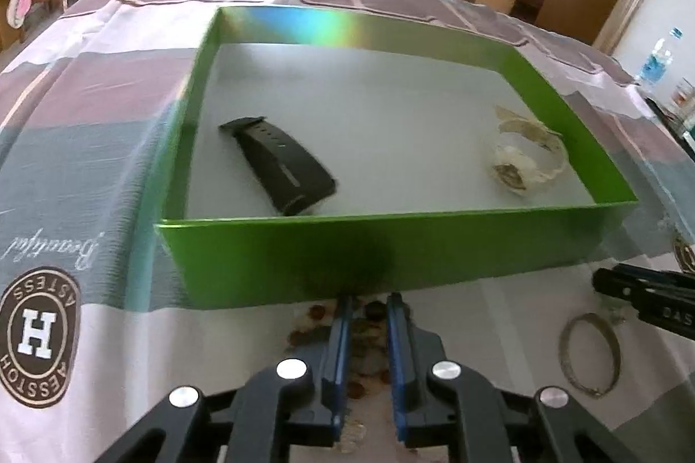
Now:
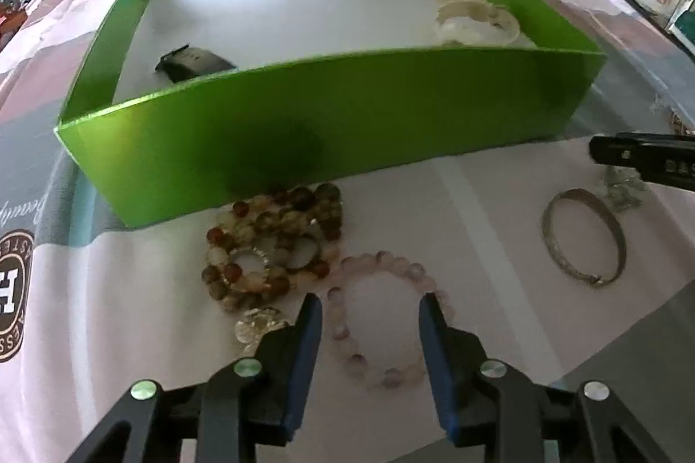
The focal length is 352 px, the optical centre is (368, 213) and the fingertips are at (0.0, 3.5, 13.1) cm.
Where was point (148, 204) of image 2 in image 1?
[221, 292]
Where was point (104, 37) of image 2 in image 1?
[186, 100]
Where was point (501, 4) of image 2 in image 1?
[555, 131]
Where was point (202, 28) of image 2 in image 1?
[271, 90]
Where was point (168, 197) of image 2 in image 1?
[242, 288]
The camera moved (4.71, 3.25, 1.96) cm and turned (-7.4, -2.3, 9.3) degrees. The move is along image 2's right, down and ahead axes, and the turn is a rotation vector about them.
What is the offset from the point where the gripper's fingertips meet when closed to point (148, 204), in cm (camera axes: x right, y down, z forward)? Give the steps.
In image 1: (221, 292)
Lens distortion: too large to triangulate
Depth: about 13.9 cm
Right of the camera: about -10.1 cm
Down from the camera: about -0.4 cm
Offset = (right, down, depth) - fingertips = (-10.1, -0.4, 13.9) - (0.0, 3.5, 13.1) = (-10.1, -3.9, 0.8) cm
Between the fingers? no
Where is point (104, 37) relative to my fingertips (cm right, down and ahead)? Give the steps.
In image 1: (186, 100)
Lens distortion: too large to triangulate
Depth: about 12.8 cm
Right of the camera: about -13.9 cm
Down from the camera: about -9.2 cm
Offset = (right, down, depth) - fingertips = (-13.9, -9.2, 12.8) - (0.0, 3.5, 13.1) = (-13.9, -12.7, -0.3) cm
Between the fingers? no
